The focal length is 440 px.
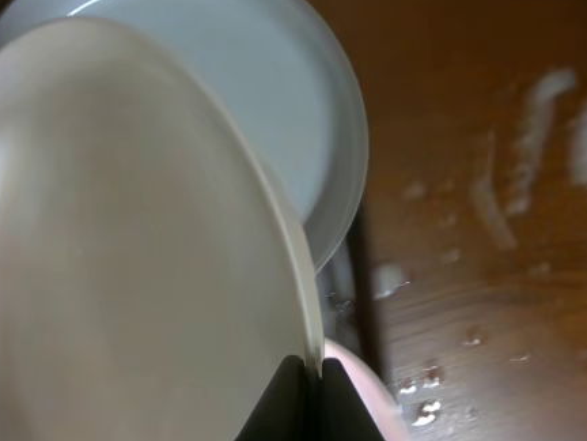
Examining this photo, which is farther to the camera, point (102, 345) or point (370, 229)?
point (370, 229)

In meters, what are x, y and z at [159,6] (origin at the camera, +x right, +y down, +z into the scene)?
(-0.069, -0.111, 0.230)

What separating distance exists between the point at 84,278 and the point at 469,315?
24.3 centimetres

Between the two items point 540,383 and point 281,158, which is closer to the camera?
point 281,158

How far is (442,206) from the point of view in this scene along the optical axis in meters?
0.29

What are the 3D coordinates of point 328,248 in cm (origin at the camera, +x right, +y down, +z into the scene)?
(2.1, 1.6, 26.1)

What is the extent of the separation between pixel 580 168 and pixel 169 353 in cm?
32.6

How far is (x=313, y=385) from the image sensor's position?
8.6 centimetres

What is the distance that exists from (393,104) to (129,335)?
21.6 centimetres

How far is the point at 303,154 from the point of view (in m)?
0.26

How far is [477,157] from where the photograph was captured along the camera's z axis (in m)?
0.30

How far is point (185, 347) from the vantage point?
0.411ft

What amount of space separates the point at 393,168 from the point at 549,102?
14.0 cm

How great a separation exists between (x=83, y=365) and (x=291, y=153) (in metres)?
0.16

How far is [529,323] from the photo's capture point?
0.998 feet

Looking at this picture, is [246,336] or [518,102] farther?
[518,102]

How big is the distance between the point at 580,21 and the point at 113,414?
15.57 inches

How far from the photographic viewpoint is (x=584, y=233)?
0.32 m

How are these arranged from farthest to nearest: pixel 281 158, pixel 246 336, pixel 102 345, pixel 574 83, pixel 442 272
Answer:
pixel 574 83 → pixel 442 272 → pixel 281 158 → pixel 102 345 → pixel 246 336

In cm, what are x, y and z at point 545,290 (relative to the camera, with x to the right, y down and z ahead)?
(18.1, 5.0, 30.9)

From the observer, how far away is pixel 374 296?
27.2 centimetres

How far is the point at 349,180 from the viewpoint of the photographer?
0.26 m

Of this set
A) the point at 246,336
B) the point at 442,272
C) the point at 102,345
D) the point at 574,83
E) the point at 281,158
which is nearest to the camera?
the point at 246,336
